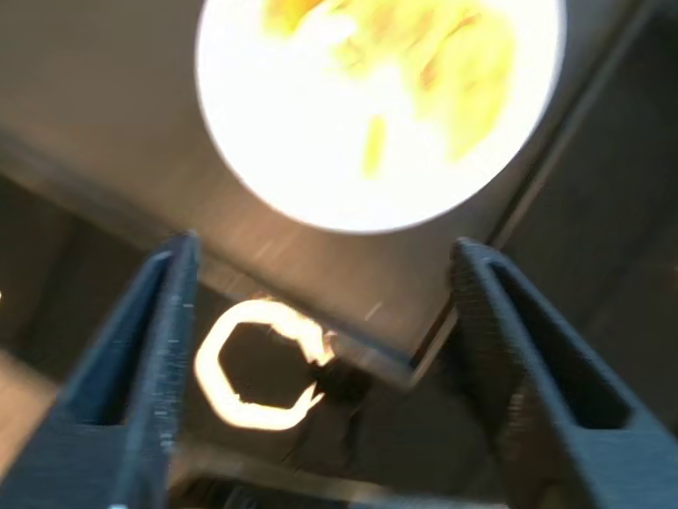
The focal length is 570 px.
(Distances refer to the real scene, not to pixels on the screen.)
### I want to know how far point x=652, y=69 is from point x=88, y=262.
26.6 cm

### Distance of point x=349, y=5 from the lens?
22.5 cm

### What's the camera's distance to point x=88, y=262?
27.3 cm

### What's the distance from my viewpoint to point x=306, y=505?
27.7 cm

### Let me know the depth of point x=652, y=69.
24.3 cm

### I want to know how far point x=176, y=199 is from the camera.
26.2 cm

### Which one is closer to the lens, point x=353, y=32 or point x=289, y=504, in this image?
point x=353, y=32

